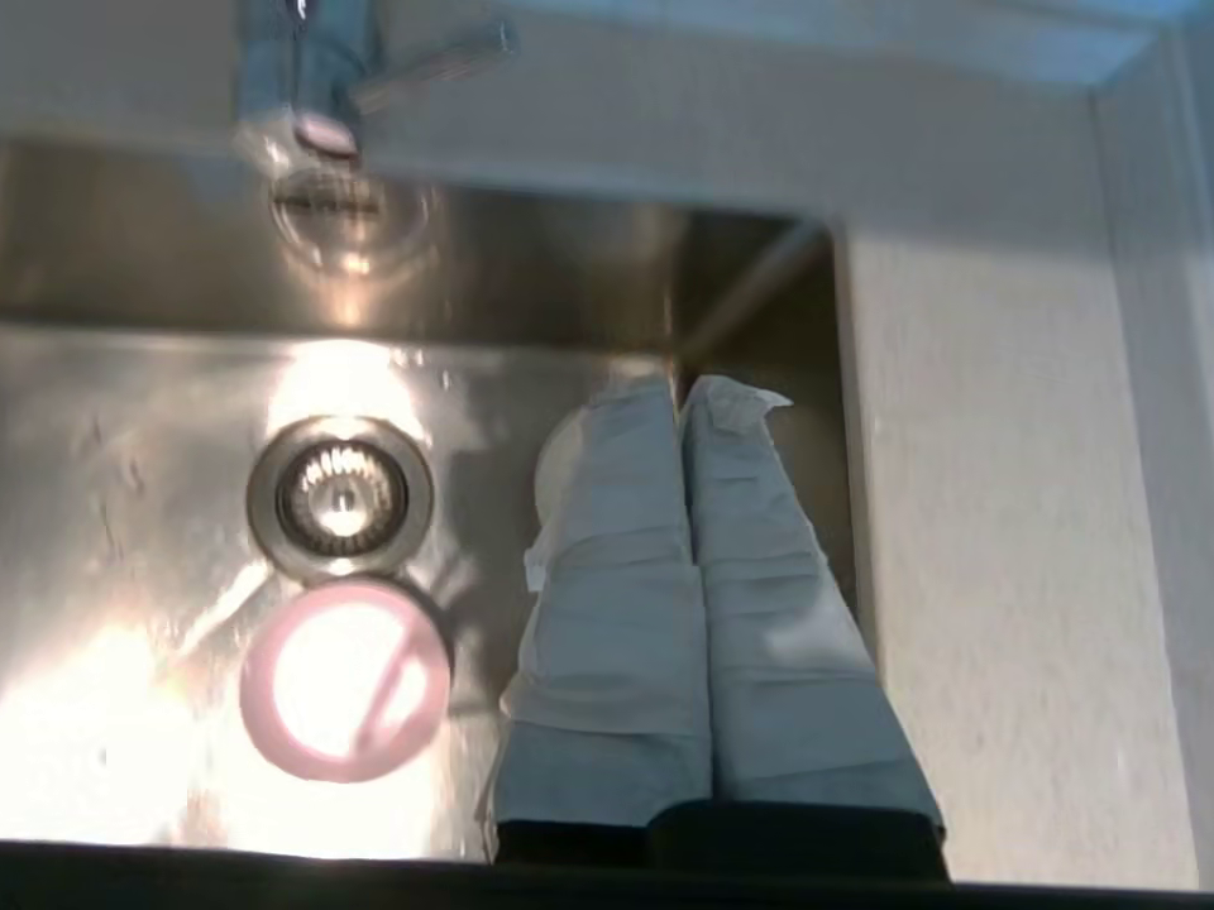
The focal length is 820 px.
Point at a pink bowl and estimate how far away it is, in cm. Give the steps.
Pixel: (345, 680)
Edge pixels: (240, 693), (450, 671)
Apparent size = sqrt((450 - 240)^2 + (693 - 671)^2) = 211 px
Actual size ≈ 13.7 cm
Distance = focal length * actual size / apparent size = 820 * 13.7 / 211 = 53.2 cm
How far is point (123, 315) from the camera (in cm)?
52.6
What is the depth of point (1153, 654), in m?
0.416
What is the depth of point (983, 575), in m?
0.403
